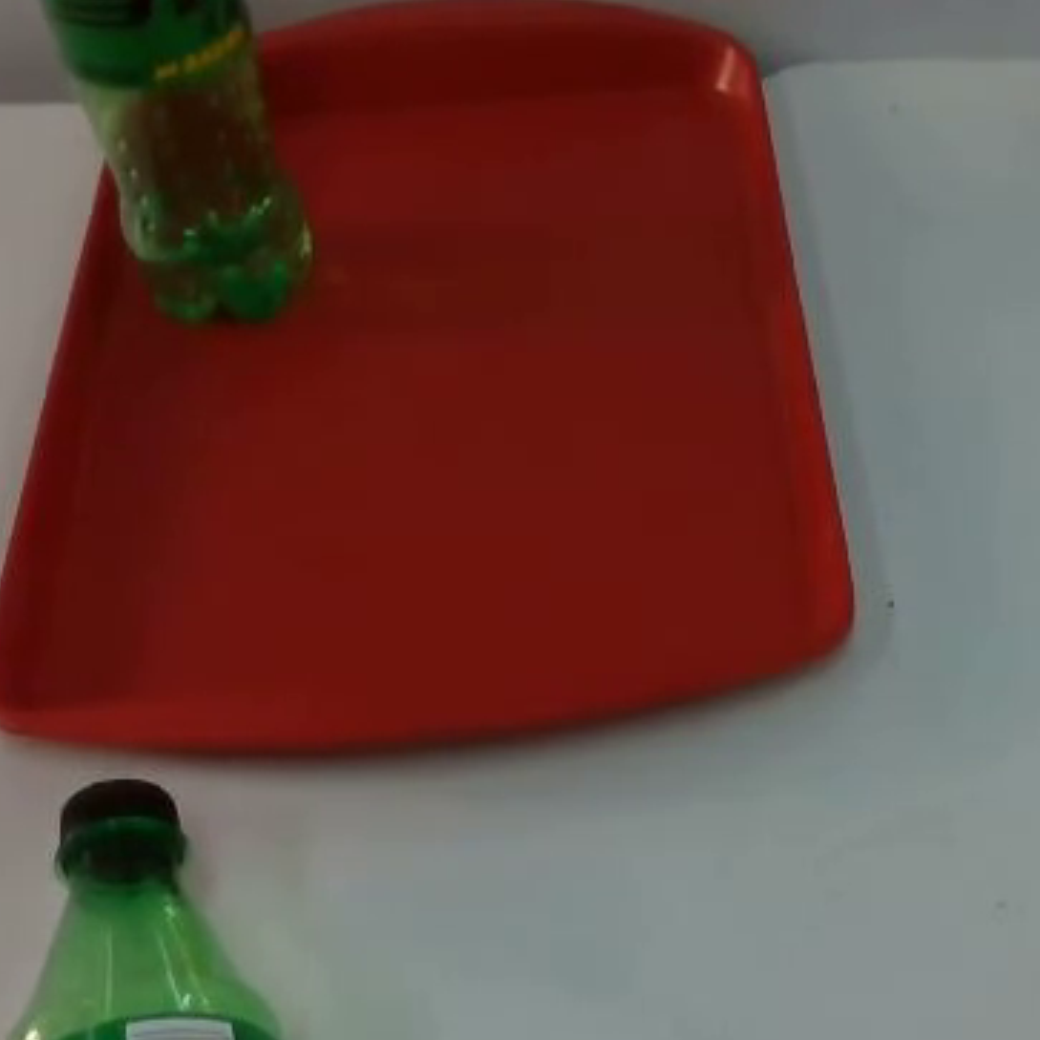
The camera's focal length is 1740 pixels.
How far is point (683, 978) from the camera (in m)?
0.451
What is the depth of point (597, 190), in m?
0.680
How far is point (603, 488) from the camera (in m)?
0.570
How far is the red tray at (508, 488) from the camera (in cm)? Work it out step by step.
Actual span ≈ 25.8 cm
Edges: (44, 406), (803, 337)
Span in pixels = √((803 − 44)² + (406 − 337)²) = 762 px
Depth = focal length × actual span ÷ span in pixels = 1740 × 25.8 ÷ 762 = 58.9 cm
